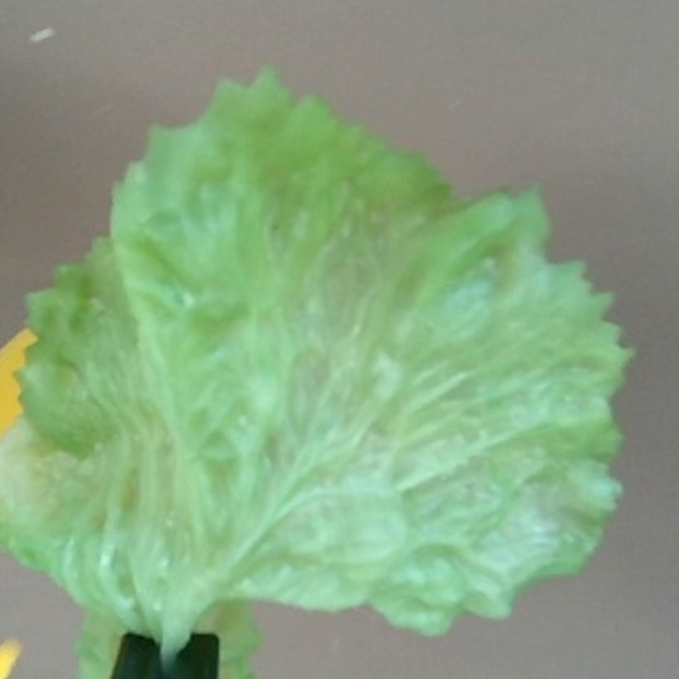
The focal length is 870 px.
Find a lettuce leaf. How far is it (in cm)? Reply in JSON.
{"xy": [318, 389], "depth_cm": 13.4}
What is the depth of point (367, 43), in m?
0.315
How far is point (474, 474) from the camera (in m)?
0.140
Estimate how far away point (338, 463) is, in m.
0.137
